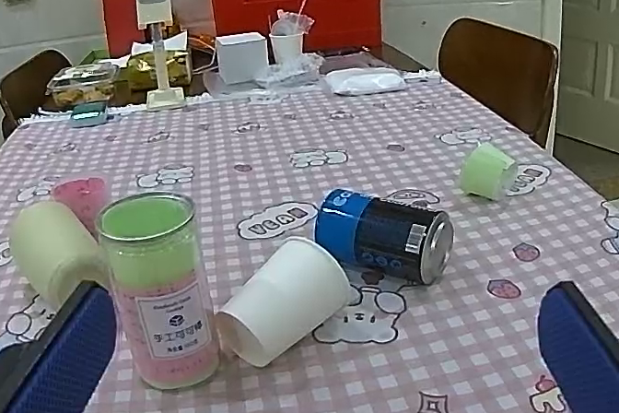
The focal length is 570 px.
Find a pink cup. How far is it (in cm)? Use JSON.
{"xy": [77, 196], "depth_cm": 53.3}
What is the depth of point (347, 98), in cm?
100.5
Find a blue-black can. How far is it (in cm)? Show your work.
Position in the image: (386, 237)
Edges: (314, 224), (450, 252)
Span in the image = √((450 − 314)² + (252 − 224)²) = 139 px
Actual span ≈ 12.3 cm
Depth = focal length × actual span / span in the image = 570 × 12.3 / 139 = 50.4 cm
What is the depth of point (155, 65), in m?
1.129
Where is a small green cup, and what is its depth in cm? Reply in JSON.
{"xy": [486, 171], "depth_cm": 60.2}
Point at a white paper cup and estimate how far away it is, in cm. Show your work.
Position in the image: (286, 299)
Edges: (220, 344), (335, 260)
Span in the image = √((335 − 220)² + (344 − 260)²) = 142 px
Actual span ≈ 10.6 cm
Depth = focal length × actual span / span in the image = 570 × 10.6 / 142 = 42.5 cm
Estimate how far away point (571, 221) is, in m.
0.563
